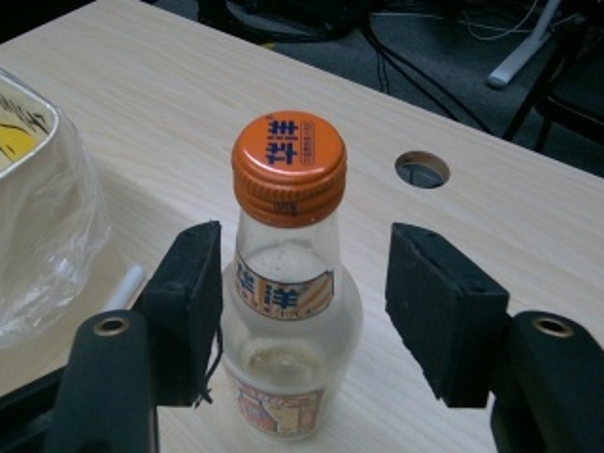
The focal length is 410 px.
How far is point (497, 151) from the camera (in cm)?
39.2
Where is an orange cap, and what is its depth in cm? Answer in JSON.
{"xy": [287, 155], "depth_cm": 9.4}
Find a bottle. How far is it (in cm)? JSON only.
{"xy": [291, 291], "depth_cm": 12.0}
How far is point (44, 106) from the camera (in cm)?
21.7
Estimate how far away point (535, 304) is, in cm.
29.4
